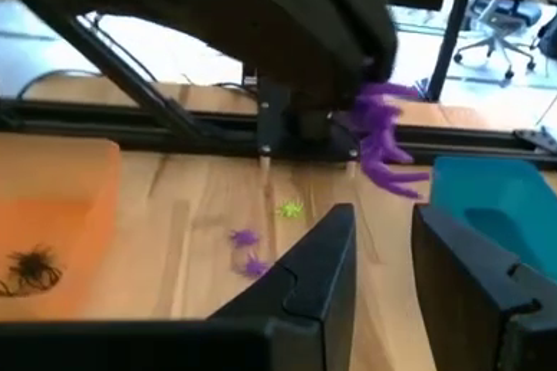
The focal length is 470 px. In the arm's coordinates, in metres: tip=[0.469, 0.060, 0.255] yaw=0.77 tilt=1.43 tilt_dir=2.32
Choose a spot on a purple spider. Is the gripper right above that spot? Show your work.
Purple spider: at (246, 237)
Spot straight below the gripper: below the picture
Gap right in the picture ≈ -0.073 m
Gap up in the picture ≈ 0.269 m
Picture right, in the arm's axes = (cos(yaw), sin(yaw)) = (cos(0.77), sin(0.77)) = (0.718, 0.696)
Picture up, in the arm's axes = (-sin(yaw), cos(yaw)) = (-0.696, 0.718)
Move = gap right × picture right + gap up × picture up = -0.073 × (0.718, 0.696) + 0.269 × (-0.696, 0.718) = (-0.240, 0.142) m
Goal = tip + move = (0.469, 0.060) + (-0.240, 0.142) = (0.229, 0.202) m
Length of the move = √((-0.240)² + 0.142²) = 0.279 m
Lined up (within 0.02 m)? 0.279 ≥ 0.02, so no
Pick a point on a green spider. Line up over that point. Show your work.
Green spider: at (290, 207)
Spot straight below the gripper: below the picture
Gap right in the picture ≈ -0.035 m
Gap up in the picture ≈ 0.325 m
Picture right, in the arm's axes = (cos(yaw), sin(yaw)) = (cos(0.77), sin(0.77)) = (0.718, 0.696)
Picture up, in the arm's axes = (-sin(yaw), cos(yaw)) = (-0.696, 0.718)
Move = gap right × picture right + gap up × picture up = -0.035 × (0.718, 0.696) + 0.325 × (-0.696, 0.718) = (-0.251, 0.209) m
Goal = tip + move = (0.469, 0.060) + (-0.251, 0.209) = (0.218, 0.269) m
Length of the move = √((-0.251)² + 0.209²) = 0.327 m
Already lined up (within 0.02 m)? 0.327 ≥ 0.02, so no
